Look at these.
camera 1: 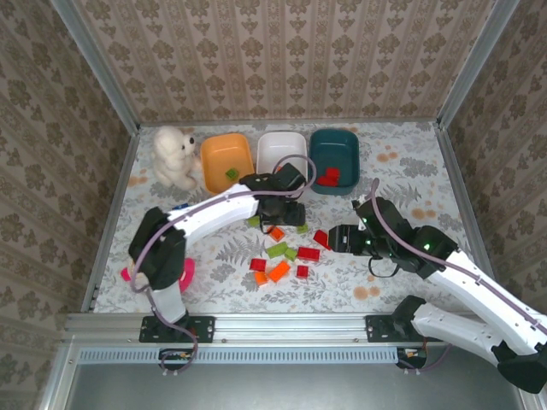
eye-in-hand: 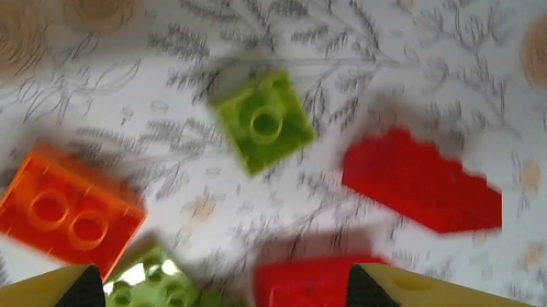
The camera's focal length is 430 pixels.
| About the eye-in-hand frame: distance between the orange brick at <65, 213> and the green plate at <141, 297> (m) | 0.053 |
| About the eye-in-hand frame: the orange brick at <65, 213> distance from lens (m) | 0.154 |
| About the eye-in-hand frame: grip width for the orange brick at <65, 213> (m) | 0.046 |
